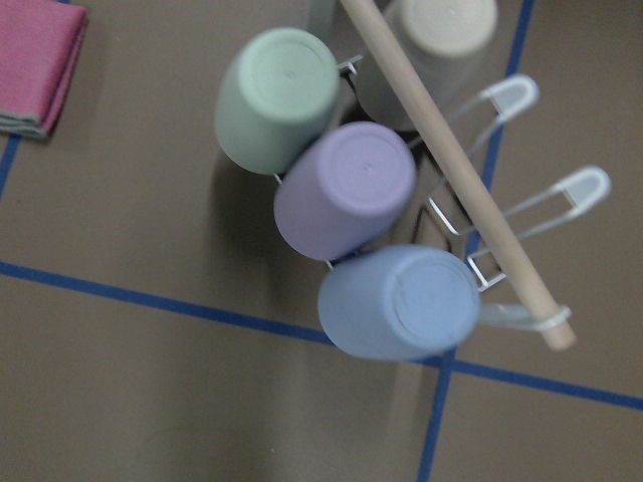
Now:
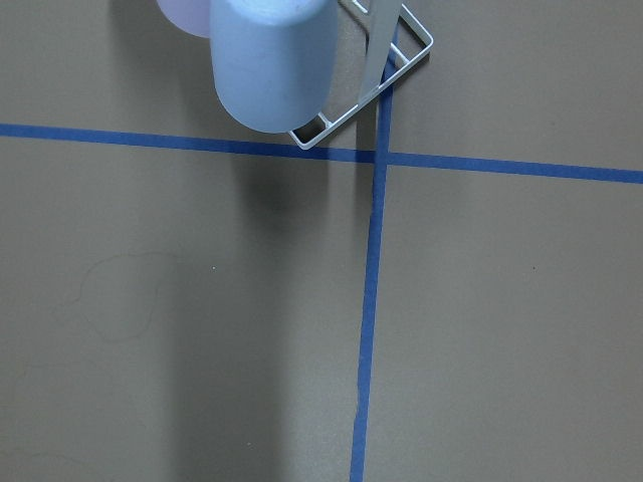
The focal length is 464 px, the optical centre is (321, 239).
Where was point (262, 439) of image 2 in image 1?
out of view
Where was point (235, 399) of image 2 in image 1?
out of view
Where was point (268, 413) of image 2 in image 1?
out of view
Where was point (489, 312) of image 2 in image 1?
out of view
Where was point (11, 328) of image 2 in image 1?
out of view
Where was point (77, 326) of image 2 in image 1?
out of view
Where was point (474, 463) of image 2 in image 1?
out of view
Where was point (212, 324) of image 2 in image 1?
out of view
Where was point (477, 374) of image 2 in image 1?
out of view
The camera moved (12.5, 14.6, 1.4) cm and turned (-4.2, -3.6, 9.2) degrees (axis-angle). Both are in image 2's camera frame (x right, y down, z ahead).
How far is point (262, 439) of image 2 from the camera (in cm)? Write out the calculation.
Match in image 1: out of view, so can't triangulate
Depth ≈ 36.5 cm
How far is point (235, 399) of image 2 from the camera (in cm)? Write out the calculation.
Match in image 1: out of view, so can't triangulate
Depth ≈ 36.6 cm
